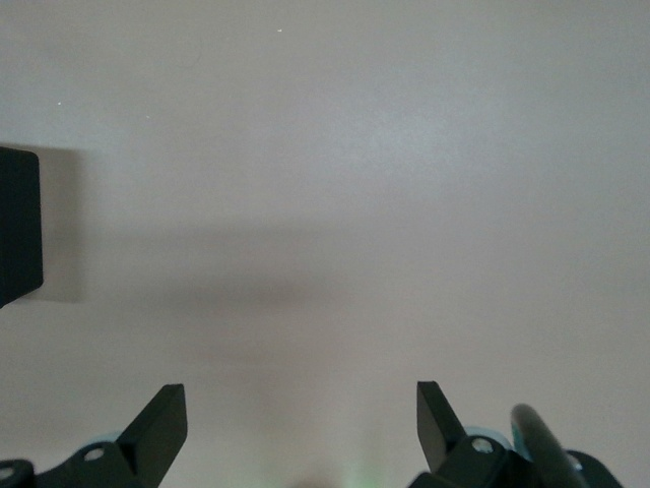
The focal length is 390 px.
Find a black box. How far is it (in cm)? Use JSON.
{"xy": [21, 244], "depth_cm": 57.5}
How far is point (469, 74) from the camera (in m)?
0.578
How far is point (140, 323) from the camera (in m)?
0.661
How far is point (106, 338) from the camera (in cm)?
66.7
